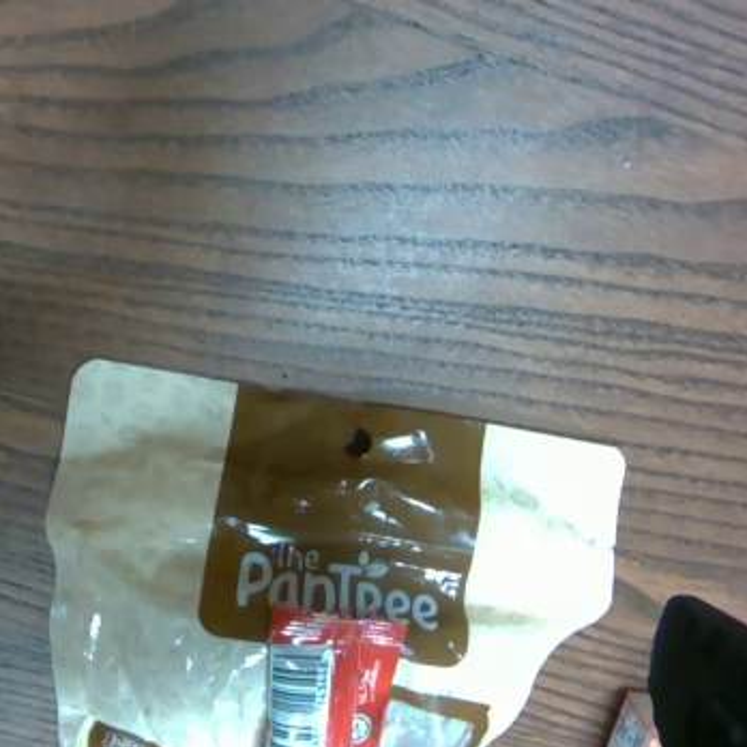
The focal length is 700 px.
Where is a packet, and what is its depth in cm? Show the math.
Pixel: (252, 501)
Edge pixels: (56, 561), (559, 640)
Apparent span = sqrt((559 - 56)^2 + (640 - 561)^2) = 509 px
Physical span: about 13.8 cm
Distance = focal length * physical span / apparent span = 700 * 13.8 / 509 = 19.0 cm
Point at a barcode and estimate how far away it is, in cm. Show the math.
Pixel: (299, 664)
Edge pixels: (272, 708), (328, 709)
Apparent span = sqrt((328 - 272)^2 + (709 - 708)^2) = 56 px
Physical span: about 1.4 cm
Distance = focal length * physical span / apparent span = 700 * 1.4 / 56 = 17.5 cm
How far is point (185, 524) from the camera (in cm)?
17.9
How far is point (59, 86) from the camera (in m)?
0.172
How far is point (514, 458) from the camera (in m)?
0.192
